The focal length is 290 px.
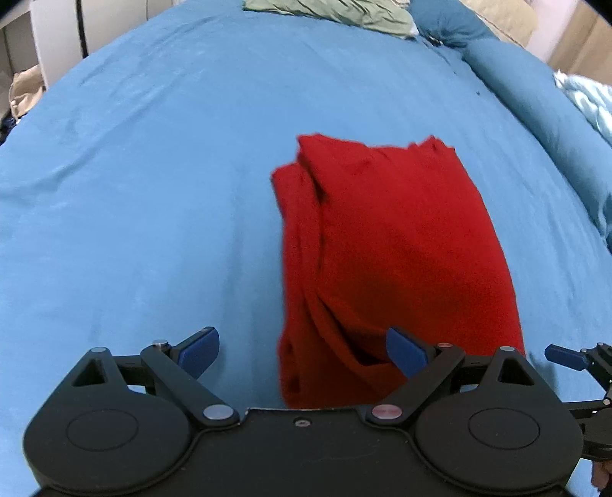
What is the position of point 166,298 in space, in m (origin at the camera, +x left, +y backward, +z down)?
(0.102, -0.194, 0.025)

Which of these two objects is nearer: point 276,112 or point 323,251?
point 323,251

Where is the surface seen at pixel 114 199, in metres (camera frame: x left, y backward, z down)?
(0.183, -0.228, -0.064)

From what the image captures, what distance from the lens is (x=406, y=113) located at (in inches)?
16.58

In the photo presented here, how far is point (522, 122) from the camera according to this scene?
1.938 ft

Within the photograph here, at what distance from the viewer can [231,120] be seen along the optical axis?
0.316m

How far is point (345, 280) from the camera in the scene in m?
0.201

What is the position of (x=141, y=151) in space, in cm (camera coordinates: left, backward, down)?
(18.2, -26.5, -12.8)

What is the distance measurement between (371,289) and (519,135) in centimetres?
71.7

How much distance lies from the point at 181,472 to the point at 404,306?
17.5 cm

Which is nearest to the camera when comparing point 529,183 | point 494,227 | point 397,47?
point 494,227

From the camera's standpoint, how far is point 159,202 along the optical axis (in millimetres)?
235

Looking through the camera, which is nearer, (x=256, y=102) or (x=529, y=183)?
(x=256, y=102)

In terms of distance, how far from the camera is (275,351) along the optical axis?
0.193 meters

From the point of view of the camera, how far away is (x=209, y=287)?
0.675 feet

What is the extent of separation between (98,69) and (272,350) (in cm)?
60.6

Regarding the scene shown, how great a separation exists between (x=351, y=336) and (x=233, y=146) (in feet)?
0.767

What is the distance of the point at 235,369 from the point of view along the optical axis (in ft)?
0.593

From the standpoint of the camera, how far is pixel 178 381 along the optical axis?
72mm

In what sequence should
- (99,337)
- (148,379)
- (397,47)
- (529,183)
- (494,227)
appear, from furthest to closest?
(397,47) → (529,183) → (494,227) → (99,337) → (148,379)

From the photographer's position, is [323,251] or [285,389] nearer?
[285,389]

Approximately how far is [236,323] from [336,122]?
11.70 inches

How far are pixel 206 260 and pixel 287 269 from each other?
6.5cm
